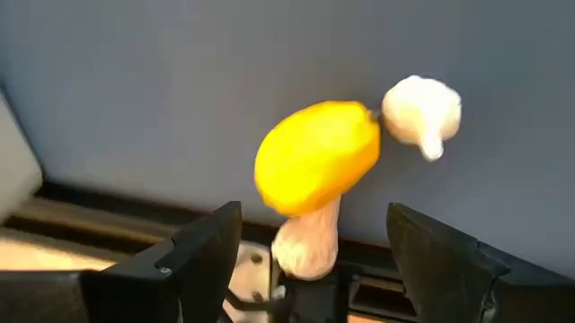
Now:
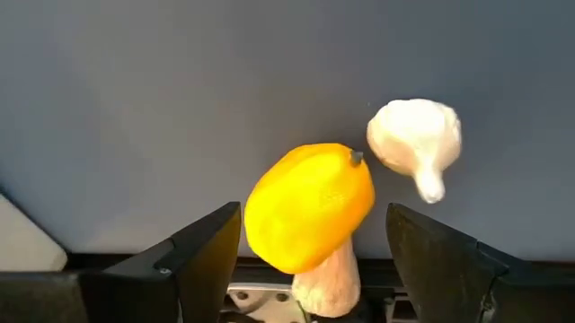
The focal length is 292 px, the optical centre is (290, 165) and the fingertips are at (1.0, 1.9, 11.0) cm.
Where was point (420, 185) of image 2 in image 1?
[423, 145]
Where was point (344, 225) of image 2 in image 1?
[350, 172]
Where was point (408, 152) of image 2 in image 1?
[417, 119]
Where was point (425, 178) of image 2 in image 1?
[429, 140]
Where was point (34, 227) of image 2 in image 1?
[20, 138]
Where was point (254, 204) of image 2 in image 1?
[270, 142]
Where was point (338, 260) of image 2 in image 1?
[325, 221]
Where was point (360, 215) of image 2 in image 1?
[365, 167]
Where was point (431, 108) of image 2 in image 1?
[442, 87]
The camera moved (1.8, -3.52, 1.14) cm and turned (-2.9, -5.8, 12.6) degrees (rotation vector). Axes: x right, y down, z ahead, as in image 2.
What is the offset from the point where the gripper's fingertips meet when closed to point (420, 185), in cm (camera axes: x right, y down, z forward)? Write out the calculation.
Same point in image 1: (423, 145)
Lens distortion: small
Corrected for the turn = (423, 145) rotated by (2.9, 5.8, -12.6) degrees = (452, 95)
Shift in y = 95 - 185 = -90 px
Pixels from centre = 95 - 165 = -70 px
Depth = (focal length * move down - pixels from centre * move ahead) / shift = (292 * (-3.52) - (-70) * 1.14) / (-90) = (-1027.84 - (-79.8)) / (-90) = -948.04 / (-90) = 10.5 cm
Right of the camera = (x - centre x) * depth / focal length = (420 - 290) * 10.5 / 292 = 4.7 cm
Down from the camera = (y - centre y) * depth / focal length = (185 - 165) * 10.5 / 292 = 0.7 cm
From the fingertips = (right, down, depth) - fingertips = (4.7, 0.7, 10.5) - (1.0, 1.9, 11.0) = (3.7, -1.2, -0.5) cm
Is that point where the fingertips would close? maybe
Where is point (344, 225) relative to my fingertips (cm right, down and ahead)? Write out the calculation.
Same point in image 1: (350, 172)
Lens distortion: small
Corrected for the turn = (350, 172) rotated by (2.9, 5.8, -12.6) degrees = (380, 140)
Shift in y = 140 - 225 = -85 px
Pixels from centre = 140 - 165 = -25 px
Depth = (focal length * move down - pixels from centre * move ahead) / shift = (292 * (-3.52) - (-25) * 1.14) / (-85) = (-1027.84 - (-28.5)) / (-85) = -999.34 / (-85) = 11.8 cm
Right of the camera = (x - centre x) * depth / focal length = (344 - 290) * 11.8 / 292 = 2.2 cm
Down from the camera = (y - centre y) * depth / focal length = (225 - 165) * 11.8 / 292 = 2.4 cm
From the fingertips = (right, down, depth) - fingertips = (2.2, 2.4, 11.8) - (1.0, 1.9, 11.0) = (1.2, 0.5, 0.8) cm
Is that point where the fingertips would close? maybe
